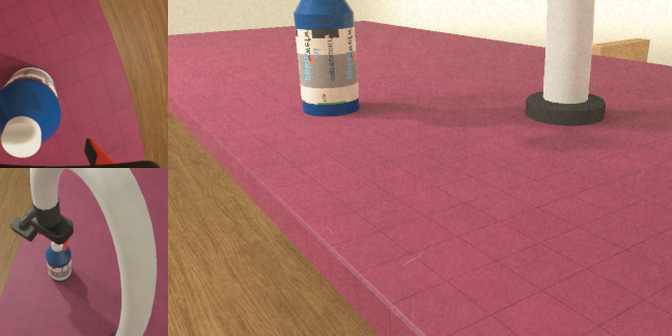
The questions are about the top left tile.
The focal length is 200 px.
camera distance: the bottle located at (29, 105) less than point (106, 23)? (Y/N)

Y.

Could you check which is nearer to the camera, point (72, 87) or point (40, 89)?

point (40, 89)

Say whether point (43, 33) sits closer to the lens than point (120, 3) does. (Y/N)

Y.

how far the bottle located at (29, 105) from point (43, 33)
(Unit: cm) A rough figure will do. Digits only.

16

is the camera less than 20 centimeters away from point (110, 122)
(Y/N)

N.

How far off is point (72, 87) from point (120, 3)? (Unit: cm) A rough figure will do. Digits only.

112

